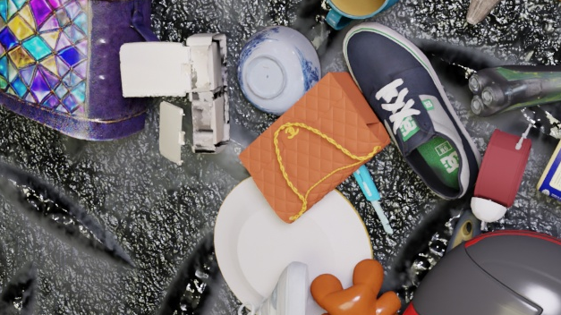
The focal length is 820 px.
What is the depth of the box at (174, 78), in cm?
96.4
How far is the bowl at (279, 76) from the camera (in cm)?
100.7
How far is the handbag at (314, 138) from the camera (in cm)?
99.6
